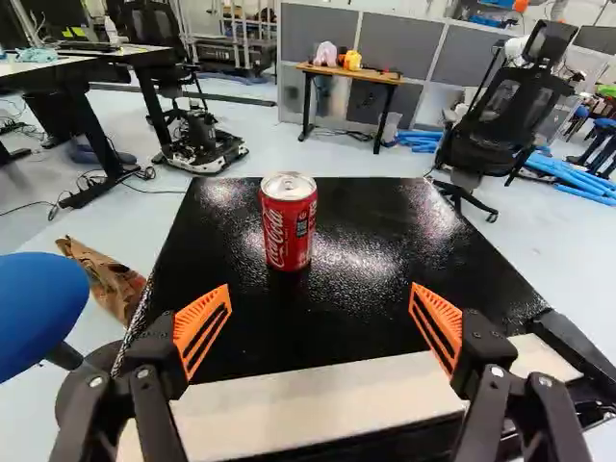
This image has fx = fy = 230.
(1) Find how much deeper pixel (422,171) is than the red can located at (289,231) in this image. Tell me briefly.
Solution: Approximately 214.4 cm.
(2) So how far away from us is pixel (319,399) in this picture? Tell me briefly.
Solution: About 18.6 cm.
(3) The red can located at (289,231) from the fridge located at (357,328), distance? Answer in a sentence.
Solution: It's about 12.2 cm.
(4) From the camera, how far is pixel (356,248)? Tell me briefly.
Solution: Looks like 32.0 cm.
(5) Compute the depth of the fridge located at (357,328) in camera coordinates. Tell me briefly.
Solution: Roughly 23.5 cm.
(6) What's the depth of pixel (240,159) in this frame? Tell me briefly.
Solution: Estimated at 218.7 cm.
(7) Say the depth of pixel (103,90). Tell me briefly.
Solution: 349.1 cm or so.
